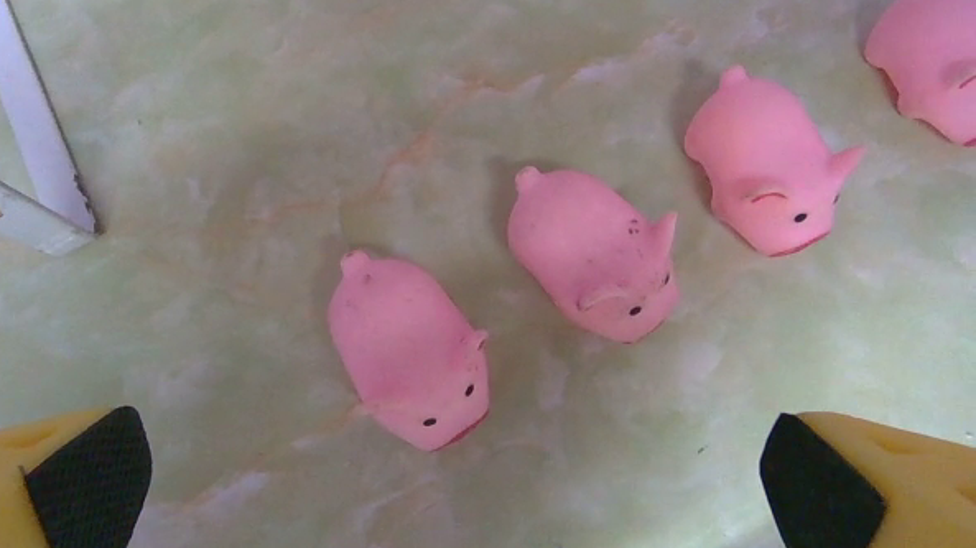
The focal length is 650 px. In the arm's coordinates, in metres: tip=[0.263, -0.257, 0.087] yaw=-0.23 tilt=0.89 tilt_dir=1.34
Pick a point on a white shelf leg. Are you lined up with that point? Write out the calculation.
White shelf leg: pixel (5, 86)
Where the gripper would land if it went straight down: (455, 420)
Offset right in the picture ≈ -0.138 m
Offset up in the picture ≈ 0.094 m
Picture right, in the arm's axes = (cos(yaw), sin(yaw)) = (cos(-0.23), sin(-0.23)) = (0.974, -0.228)
Picture up, in the arm's axes = (-sin(yaw), cos(yaw)) = (0.228, 0.974)
Move = offset right * picture right + offset up * picture up = -0.138 * (0.974, -0.228) + 0.094 * (0.228, 0.974) = (-0.113, 0.123) m
New position = tip + move = (0.263, -0.257) + (-0.113, 0.123) = (0.150, -0.134) m
Distance to move = sqrt((-0.113)^2 + 0.123^2) = 0.167 m
Lined up (within 0.02 m)? 0.167 >= 0.02, so no
